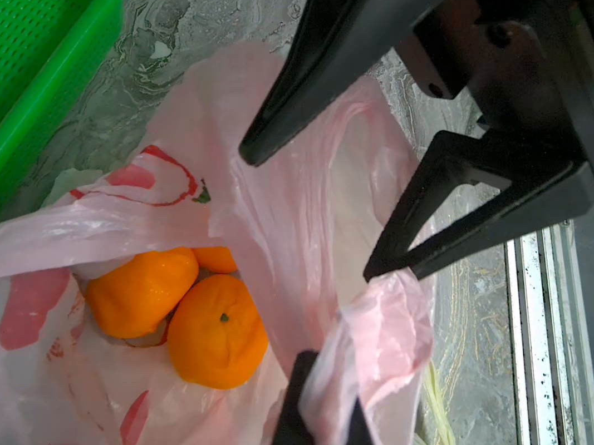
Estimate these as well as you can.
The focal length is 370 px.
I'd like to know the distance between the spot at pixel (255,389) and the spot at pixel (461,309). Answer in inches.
Roughly 8.2 in.
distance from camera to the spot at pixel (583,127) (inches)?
Around 4.1 in.
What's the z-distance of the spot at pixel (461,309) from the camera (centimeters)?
Its depth is about 37.5 cm.
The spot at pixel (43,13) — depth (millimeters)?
371 mm.
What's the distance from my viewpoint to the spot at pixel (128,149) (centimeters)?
About 35.6 cm.
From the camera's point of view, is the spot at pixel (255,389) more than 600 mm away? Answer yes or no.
No.
